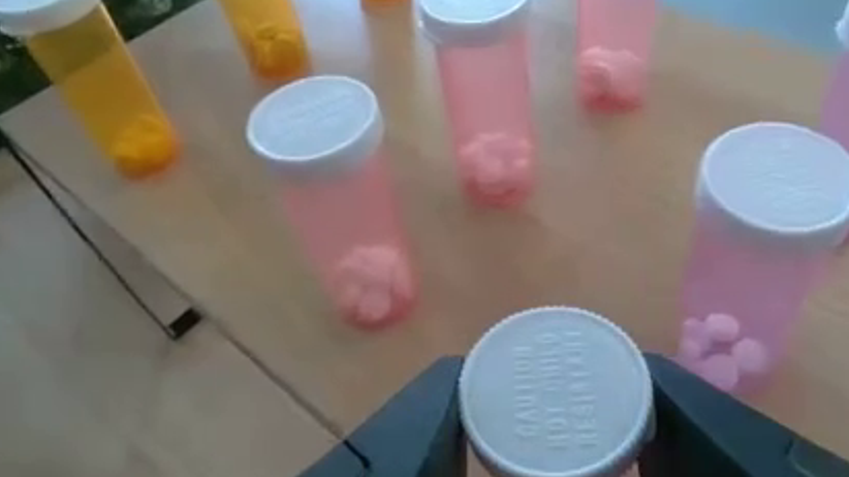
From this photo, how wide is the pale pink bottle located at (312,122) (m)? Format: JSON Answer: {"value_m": 0.023}
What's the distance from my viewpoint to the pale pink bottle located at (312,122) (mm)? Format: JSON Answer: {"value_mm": 130}
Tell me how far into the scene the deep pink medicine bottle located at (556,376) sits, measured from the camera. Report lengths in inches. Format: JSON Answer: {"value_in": 3.5}
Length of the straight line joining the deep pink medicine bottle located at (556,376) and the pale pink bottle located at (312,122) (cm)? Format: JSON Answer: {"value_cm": 7.3}
